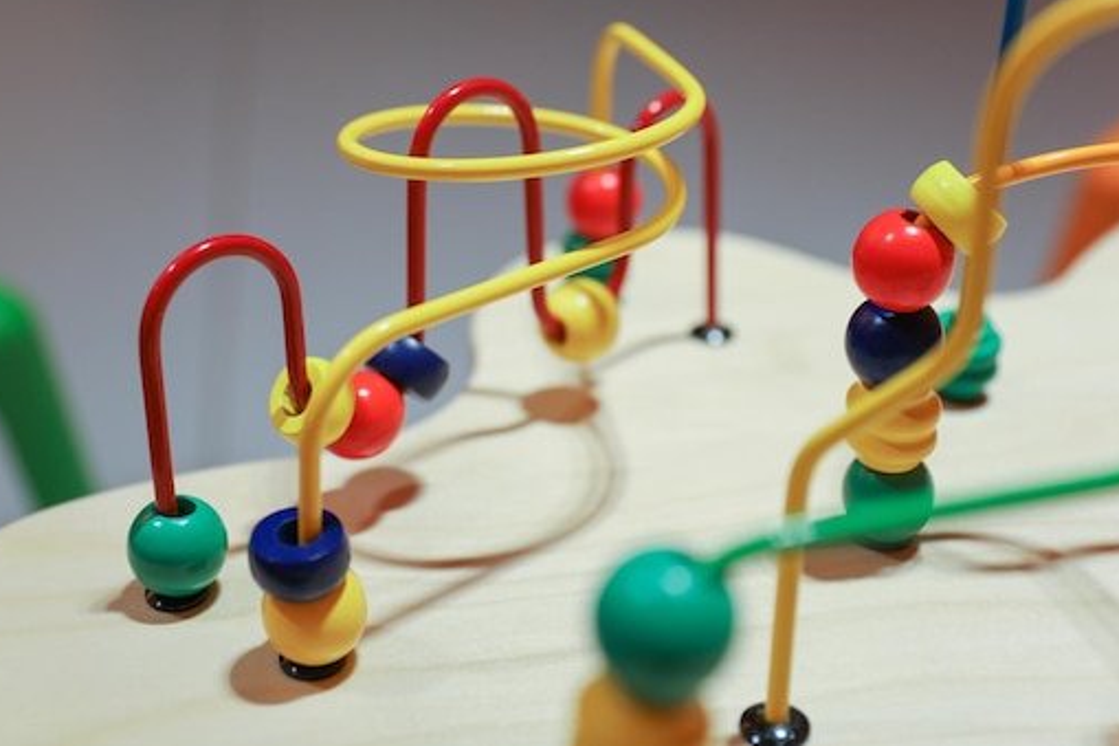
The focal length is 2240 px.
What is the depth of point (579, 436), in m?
0.778
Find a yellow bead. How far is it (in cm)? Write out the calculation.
Location: (317, 623)
Edge pixels: (269, 639), (366, 610)
Span in pixels = √((366 - 269)² + (639 - 610)²) = 101 px
Actual span ≈ 2.9 cm
Depth = focal length · actual span / span in pixels = 2240 · 2.9 / 101 = 64.3 cm
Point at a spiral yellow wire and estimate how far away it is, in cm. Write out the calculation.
Location: (504, 170)
Edge pixels: (297, 443), (667, 56)
Span in pixels = √((667 - 297)² + (443 - 56)²) = 535 px
Actual span ≈ 16.2 cm
Depth = focal length · actual span / span in pixels = 2240 · 16.2 / 535 = 67.8 cm
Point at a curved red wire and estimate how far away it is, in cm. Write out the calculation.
Location: (157, 353)
Edge pixels: (154, 507), (262, 240)
Span in pixels = √((262 - 154)² + (507 - 240)²) = 288 px
Actual span ≈ 8.4 cm
Depth = focal length · actual span / span in pixels = 2240 · 8.4 / 288 = 65.3 cm
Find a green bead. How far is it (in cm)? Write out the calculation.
Location: (662, 626)
Edge pixels: (658, 705), (671, 551)
Span in pixels = √((671 - 658)² + (705 - 551)²) = 155 px
Actual span ≈ 3.8 cm
Depth = focal length · actual span / span in pixels = 2240 · 3.8 / 155 = 54.9 cm
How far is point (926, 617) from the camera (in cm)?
67.6
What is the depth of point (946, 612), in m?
0.678
